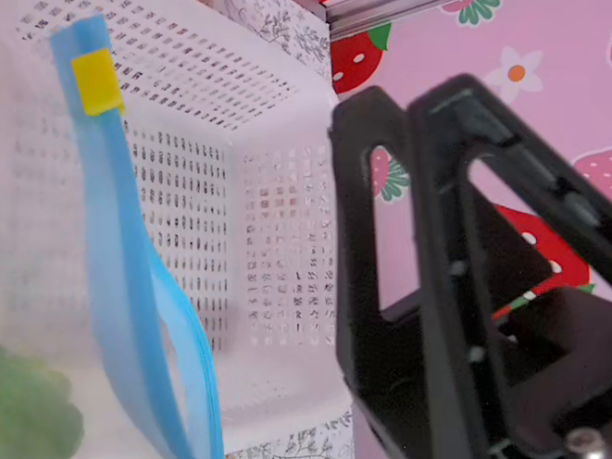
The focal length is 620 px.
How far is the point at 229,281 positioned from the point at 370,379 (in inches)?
15.54

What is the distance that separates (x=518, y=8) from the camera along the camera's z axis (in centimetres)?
75.3

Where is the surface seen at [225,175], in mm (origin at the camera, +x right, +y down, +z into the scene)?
(-79, -48, 577)

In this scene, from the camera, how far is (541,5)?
0.740m

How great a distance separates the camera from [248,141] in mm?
591

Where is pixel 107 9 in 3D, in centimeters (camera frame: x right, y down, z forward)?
(-12.4, -12.7, 36.3)

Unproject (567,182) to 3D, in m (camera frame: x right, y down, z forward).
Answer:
(0.051, -0.009, 0.132)

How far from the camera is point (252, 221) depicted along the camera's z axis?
59.0 cm

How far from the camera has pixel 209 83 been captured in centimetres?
49.0

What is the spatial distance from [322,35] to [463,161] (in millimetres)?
694

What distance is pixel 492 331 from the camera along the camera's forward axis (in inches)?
4.99

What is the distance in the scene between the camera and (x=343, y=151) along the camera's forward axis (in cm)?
17.4

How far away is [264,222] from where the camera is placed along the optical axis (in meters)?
0.585

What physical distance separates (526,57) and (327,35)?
0.233 metres

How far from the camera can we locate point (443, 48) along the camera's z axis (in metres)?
0.792

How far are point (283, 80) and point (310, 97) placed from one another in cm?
3.9
